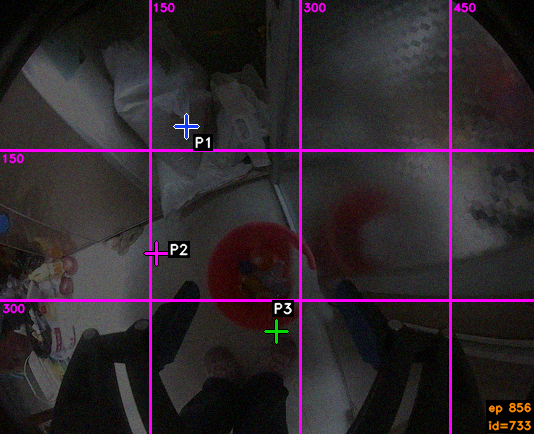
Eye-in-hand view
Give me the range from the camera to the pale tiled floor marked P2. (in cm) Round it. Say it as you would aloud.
sixty-five centimetres
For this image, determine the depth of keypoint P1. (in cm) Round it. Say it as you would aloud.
thirty-eight centimetres
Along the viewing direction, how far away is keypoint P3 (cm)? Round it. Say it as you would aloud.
fifty-nine centimetres
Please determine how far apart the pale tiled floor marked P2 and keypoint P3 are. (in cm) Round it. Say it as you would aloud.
forty-nine centimetres
